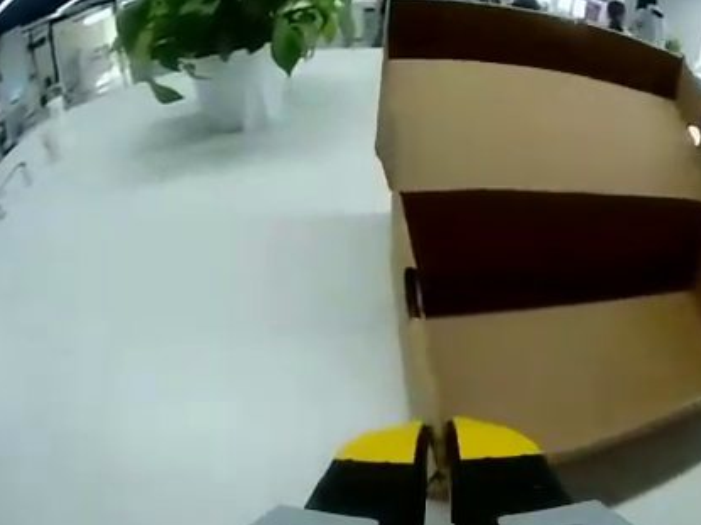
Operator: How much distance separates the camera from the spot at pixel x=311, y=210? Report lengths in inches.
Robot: The spot at pixel x=311, y=210 sits about 13.6 inches away.
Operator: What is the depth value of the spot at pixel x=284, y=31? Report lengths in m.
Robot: The depth is 0.354 metres.
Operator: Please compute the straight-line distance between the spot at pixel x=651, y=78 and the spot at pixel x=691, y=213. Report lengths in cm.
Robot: Looks like 14.5 centimetres.
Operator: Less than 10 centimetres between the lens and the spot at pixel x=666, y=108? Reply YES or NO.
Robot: NO
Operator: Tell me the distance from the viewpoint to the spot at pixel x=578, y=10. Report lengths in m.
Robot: Approximately 2.372 metres.
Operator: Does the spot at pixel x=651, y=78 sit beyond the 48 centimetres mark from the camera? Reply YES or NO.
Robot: NO
